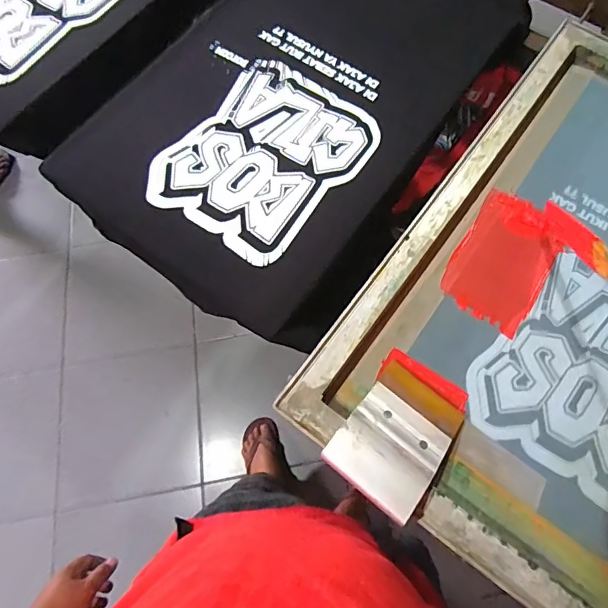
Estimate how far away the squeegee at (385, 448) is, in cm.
47.9
